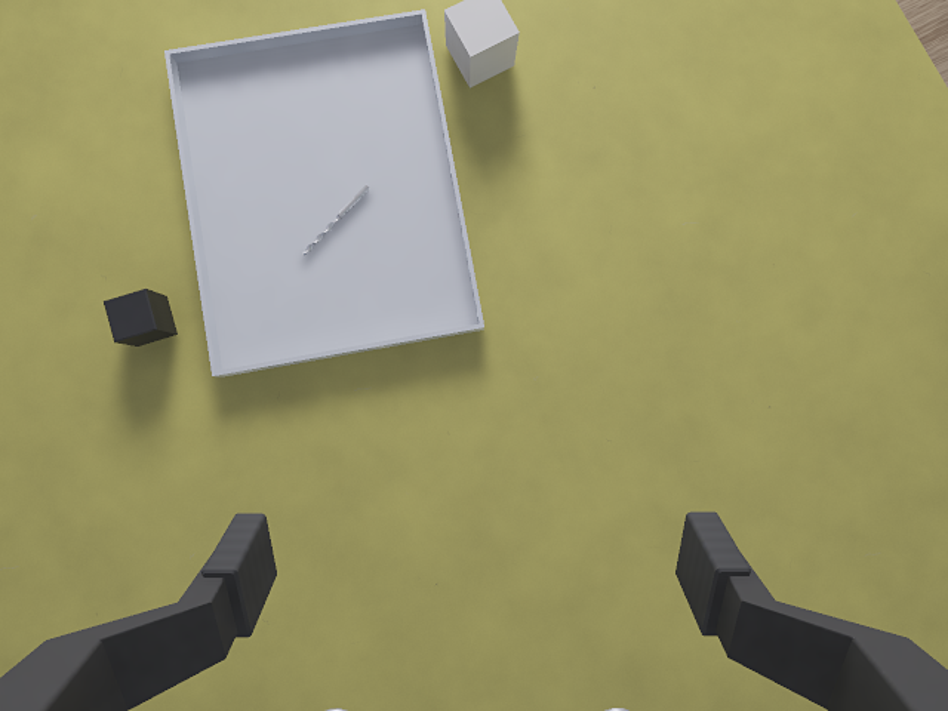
**how do i move the hand so it points straight at the tray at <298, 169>, left/right and up/down**
Left 4 inches; up 2 inches.

**If the end effector wanted to touch the drill bit, how should it shift along each of its own axes?**
Left 3 inches; up 1 inch; forward 10 inches.

**What left-right shift would put the TCP in line with the cube at <139, 317>?**
Left 8 inches.

**How far should you strafe to line up with the surface at <692, 219>?**
Right 6 inches.

**Fingertips to the cube at <480, 39>, what's the distance?**
Around 12 inches.

**Along the line the hand is pointing, how far ahead of the fingertips does the surface at <433, 667> lie?**
Around 6 inches.

**how far left right up down to get on the surface at <433, 667>**
Left 1 inch; down 9 inches.

**Determine whether the surface at <622, 68> is within 20 inches of the end-effector fingertips.**
Yes.

